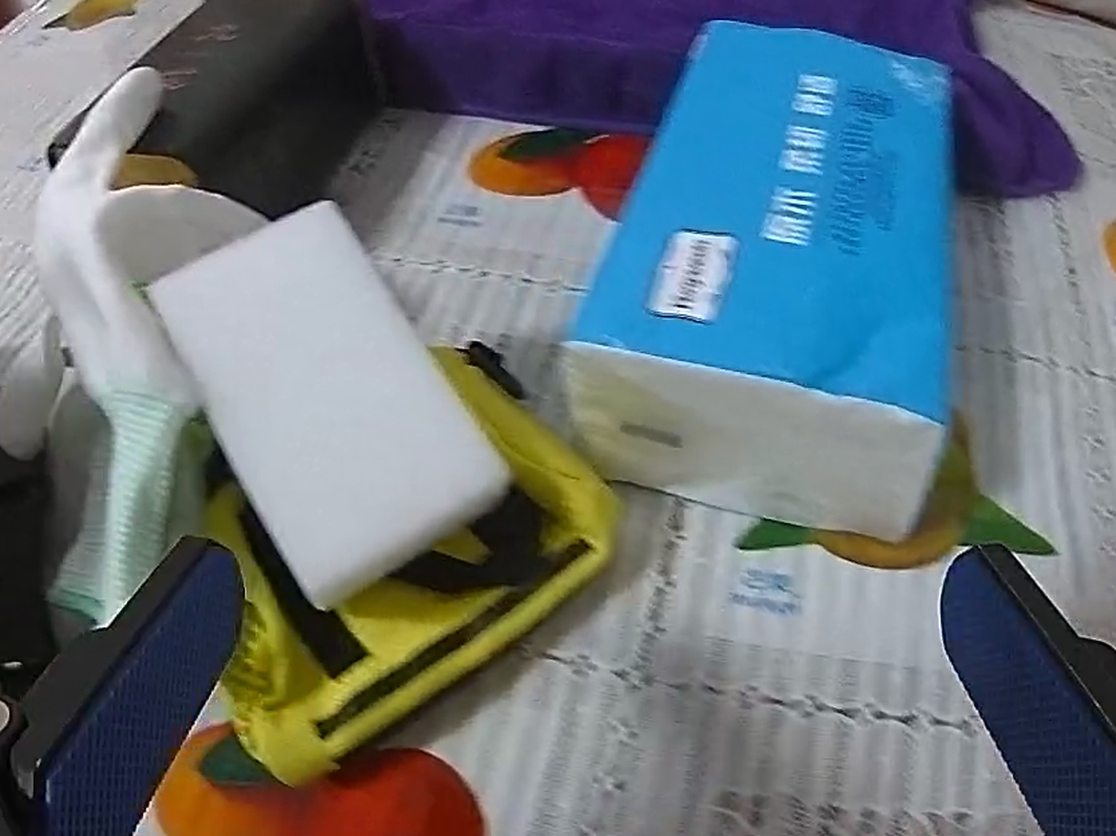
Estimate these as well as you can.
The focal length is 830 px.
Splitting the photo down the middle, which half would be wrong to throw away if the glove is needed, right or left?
Left
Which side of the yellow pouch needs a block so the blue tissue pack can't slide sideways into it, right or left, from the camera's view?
Right
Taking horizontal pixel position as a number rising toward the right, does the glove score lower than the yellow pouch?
Yes
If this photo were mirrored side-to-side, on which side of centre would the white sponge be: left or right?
Right
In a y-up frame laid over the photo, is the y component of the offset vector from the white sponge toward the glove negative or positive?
Positive
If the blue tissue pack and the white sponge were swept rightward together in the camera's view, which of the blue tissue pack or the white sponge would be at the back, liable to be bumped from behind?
The white sponge
